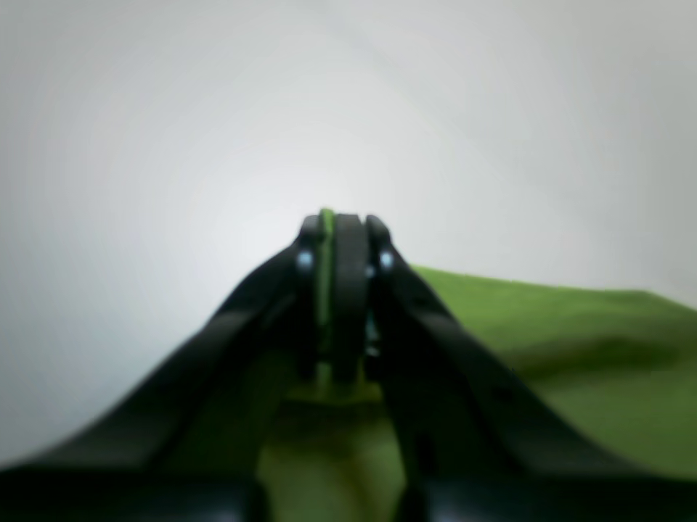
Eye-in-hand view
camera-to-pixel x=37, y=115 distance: 7.8 in.
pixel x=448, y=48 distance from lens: 9.9 in.
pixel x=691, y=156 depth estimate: 9.4 in.
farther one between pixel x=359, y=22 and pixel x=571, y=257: Pixel x=359, y=22.
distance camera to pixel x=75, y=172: 7.4 in.
